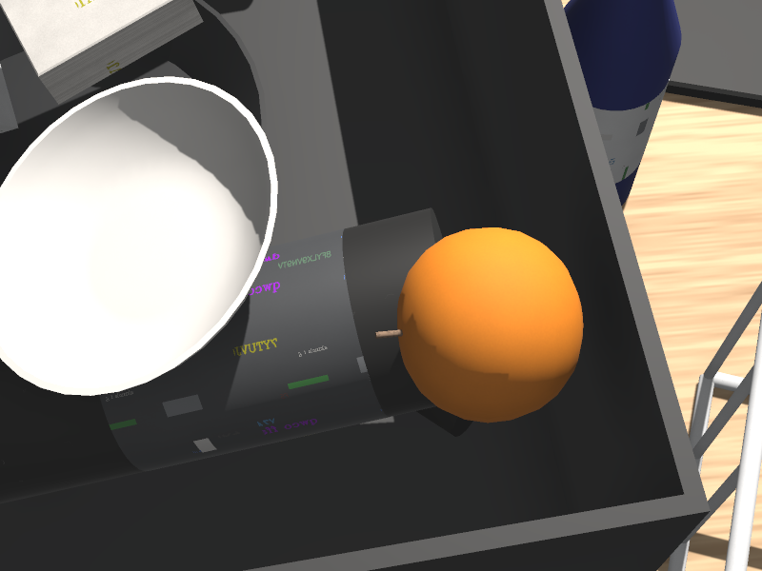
What distance separates the bowl at [131, 234] from the camera?
Answer:
53.9 cm
Need depth of the point at [244, 56] from the camera.
Answer:
69.5 cm
Farther one, the point at [130, 343] or the point at [329, 221]?
Answer:
the point at [329, 221]
What's the range from the camera to the point at [341, 507]?
Answer:
62.7 cm
